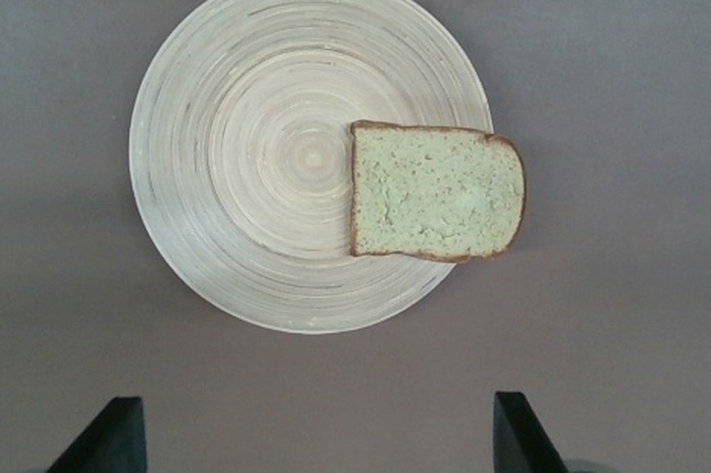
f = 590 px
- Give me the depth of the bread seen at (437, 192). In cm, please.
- 48.3 centimetres
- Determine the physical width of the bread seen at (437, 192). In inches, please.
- 5.5 inches
